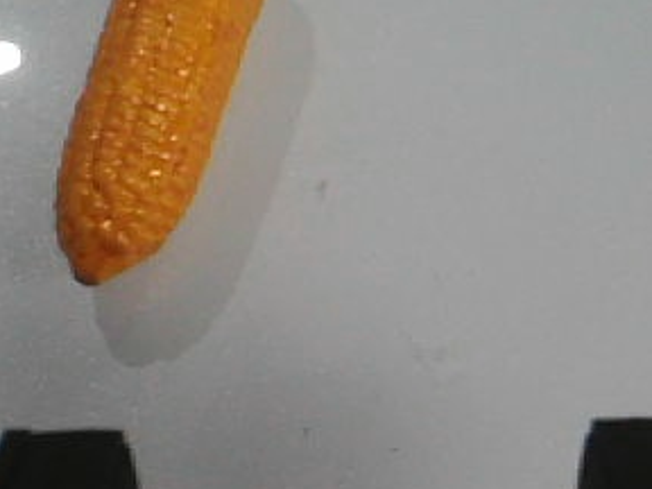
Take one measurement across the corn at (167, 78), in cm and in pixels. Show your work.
Actual size ≈ 3.9 cm
Edge pixels: (97, 55), (228, 99)
Apparent size = √((228 - 97)² + (99 - 55)²) = 138 px
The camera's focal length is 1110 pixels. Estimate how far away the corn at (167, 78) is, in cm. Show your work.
Depth = focal length · actual size / apparent size = 1110 · 3.9 / 138 = 31.4 cm
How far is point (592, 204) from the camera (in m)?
0.346
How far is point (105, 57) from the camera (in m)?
0.314
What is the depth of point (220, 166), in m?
0.346
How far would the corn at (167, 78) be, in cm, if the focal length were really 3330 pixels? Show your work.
Depth = focal length · actual size / apparent size = 3330 · 3.9 / 138 = 94.1 cm
